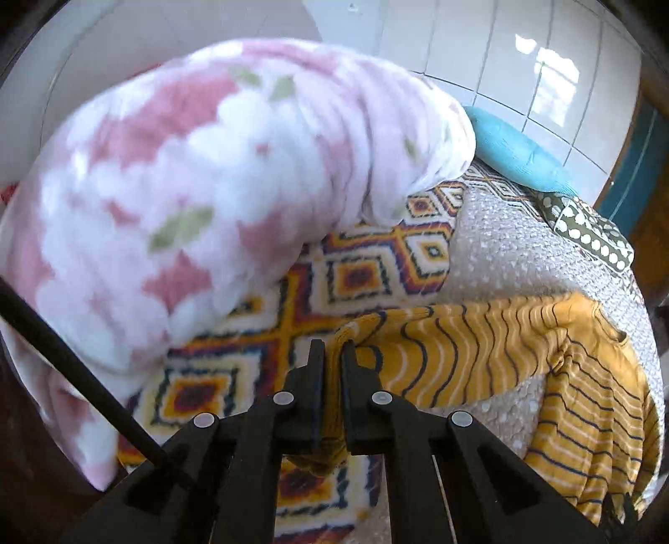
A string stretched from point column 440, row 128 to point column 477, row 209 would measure 243 mm.
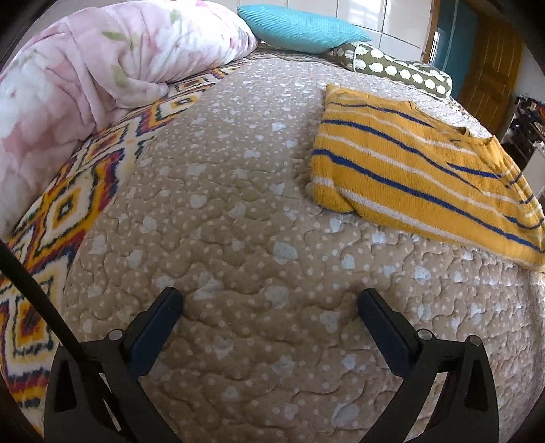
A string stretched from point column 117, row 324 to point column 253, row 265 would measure 91 mm.
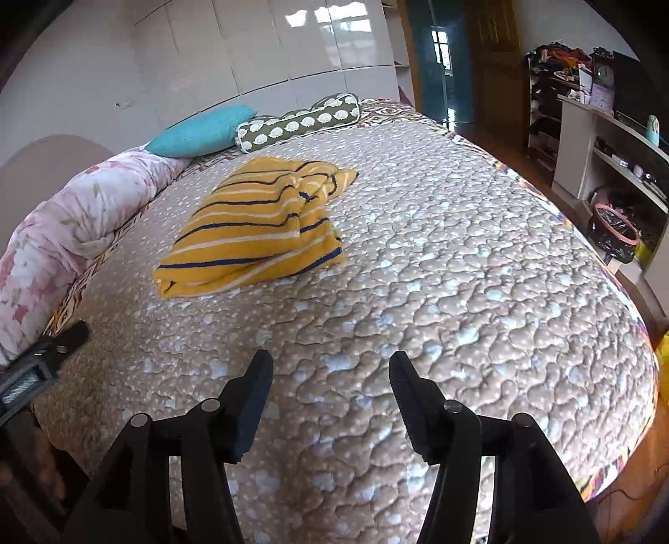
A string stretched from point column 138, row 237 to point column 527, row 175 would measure 2301 mm.
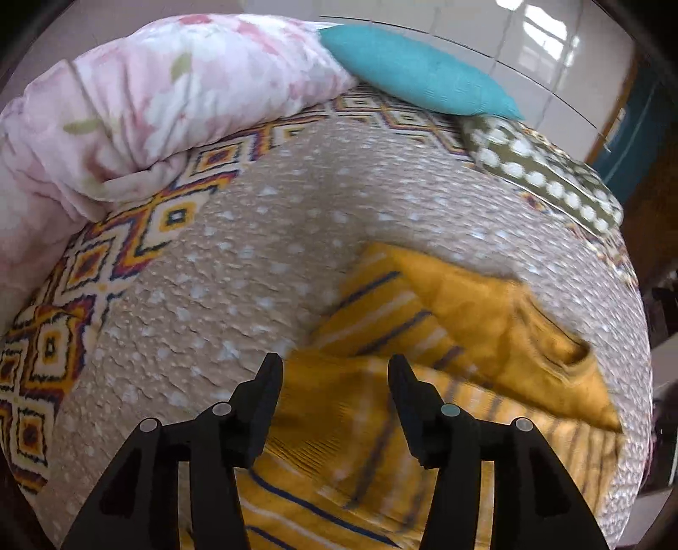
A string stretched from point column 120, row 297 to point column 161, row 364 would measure 86 mm.
